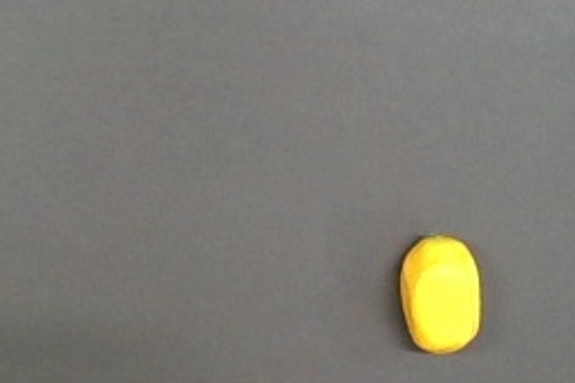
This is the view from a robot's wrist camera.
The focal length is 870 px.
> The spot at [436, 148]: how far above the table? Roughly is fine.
Relative to the table, the height of the spot at [436, 148] is 0 mm.
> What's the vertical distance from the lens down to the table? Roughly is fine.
The lens's height over the table is 597 mm.
